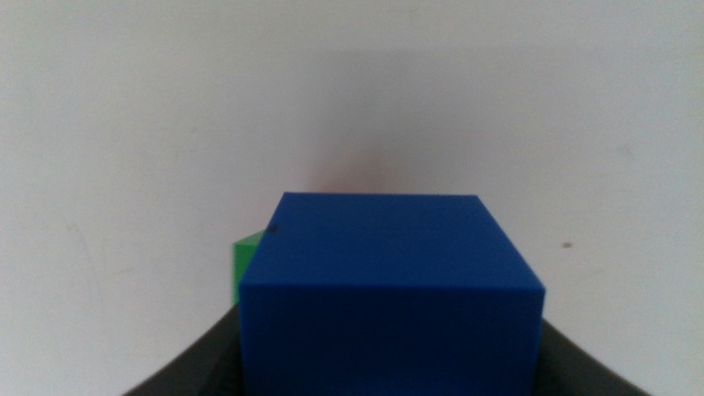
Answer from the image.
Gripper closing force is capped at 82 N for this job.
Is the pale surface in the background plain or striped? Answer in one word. Plain
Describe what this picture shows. A blue block is seen close up over a pale, slightly marked surface, with part of a green object peeking out on its left and dark gripper parts at the bottom edge.
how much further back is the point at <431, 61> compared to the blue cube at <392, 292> 7 inches
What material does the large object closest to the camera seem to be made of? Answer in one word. Plastic
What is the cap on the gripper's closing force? The closing force is capped at 82 N.
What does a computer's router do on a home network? It passes data between the devices at home and the internet.
